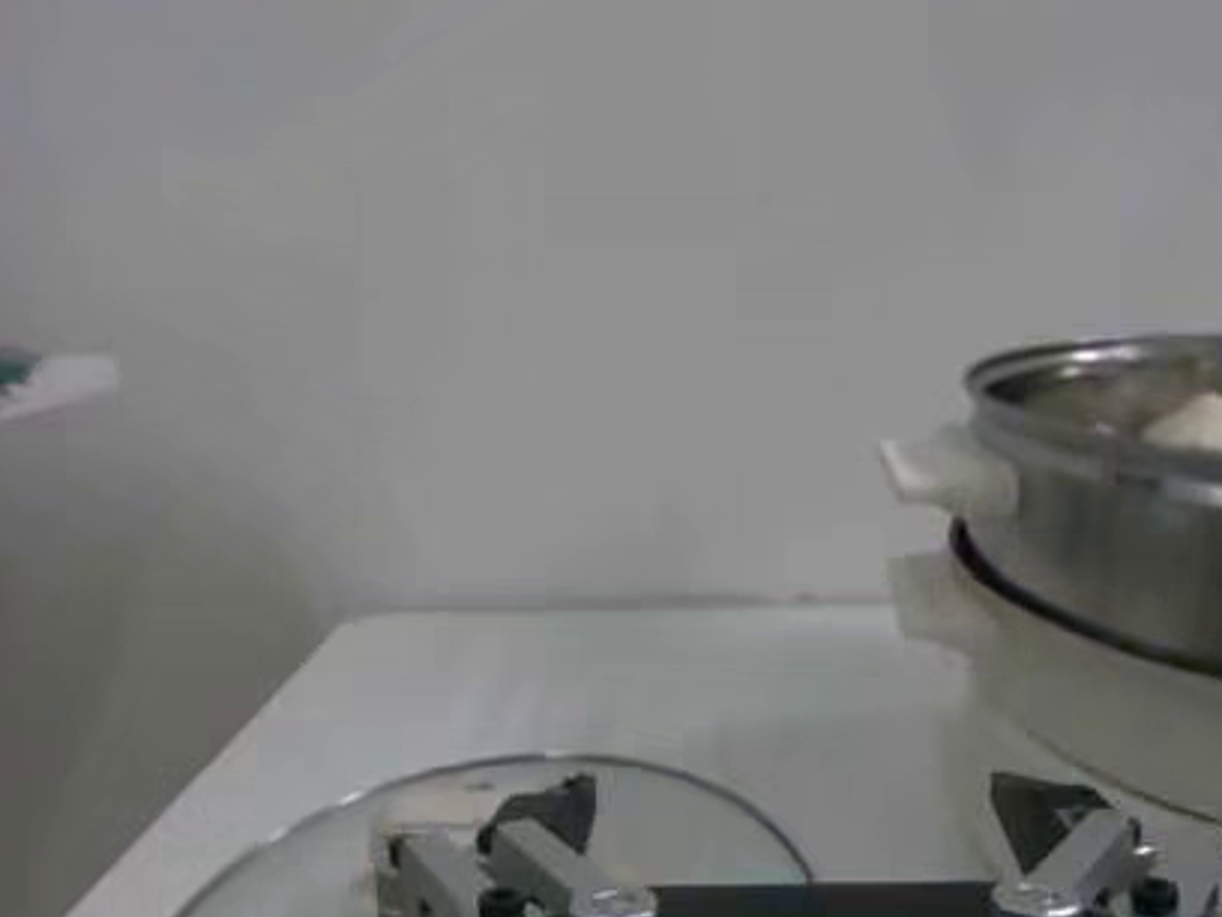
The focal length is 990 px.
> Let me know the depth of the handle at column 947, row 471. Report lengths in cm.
The depth is 37.9 cm.
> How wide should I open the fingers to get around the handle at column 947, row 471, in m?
Close to 0.048 m.
